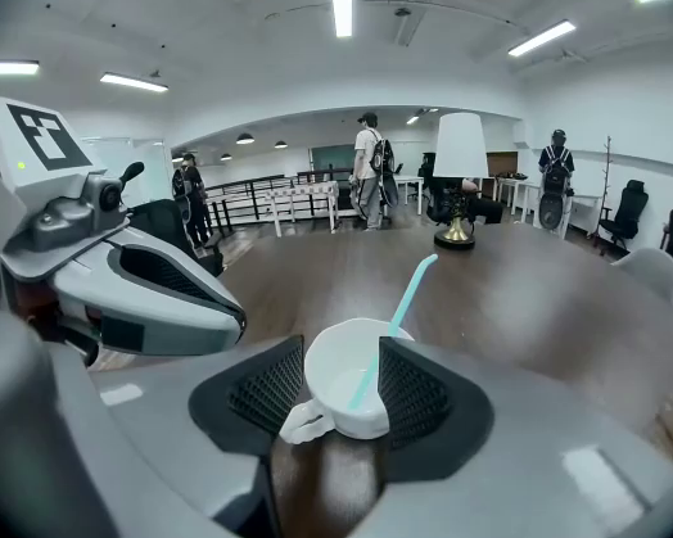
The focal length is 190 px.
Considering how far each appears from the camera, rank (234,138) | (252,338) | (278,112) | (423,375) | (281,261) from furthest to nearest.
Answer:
(234,138), (278,112), (281,261), (252,338), (423,375)

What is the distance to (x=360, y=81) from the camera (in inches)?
98.80

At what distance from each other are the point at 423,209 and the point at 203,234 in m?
4.357

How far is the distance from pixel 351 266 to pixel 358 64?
13.243 feet

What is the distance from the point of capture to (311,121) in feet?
11.643

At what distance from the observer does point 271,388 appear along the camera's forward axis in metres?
0.071

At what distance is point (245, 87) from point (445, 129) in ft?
13.969

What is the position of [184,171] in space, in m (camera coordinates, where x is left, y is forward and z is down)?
(2.391, 2.345, -1.433)

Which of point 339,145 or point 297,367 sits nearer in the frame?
point 297,367

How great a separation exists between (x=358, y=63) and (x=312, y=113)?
1278 millimetres

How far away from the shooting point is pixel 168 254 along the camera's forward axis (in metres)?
0.105

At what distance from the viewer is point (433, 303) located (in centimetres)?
32.6

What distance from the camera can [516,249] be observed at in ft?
1.467

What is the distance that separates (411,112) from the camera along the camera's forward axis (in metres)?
3.737

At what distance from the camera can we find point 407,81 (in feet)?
7.985

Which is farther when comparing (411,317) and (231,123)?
(231,123)

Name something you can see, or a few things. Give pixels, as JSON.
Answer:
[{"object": "teal straw", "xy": [401, 310]}, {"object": "white cup", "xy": [343, 392]}]

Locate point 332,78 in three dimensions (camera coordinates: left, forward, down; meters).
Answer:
(0.123, 2.503, -3.363)
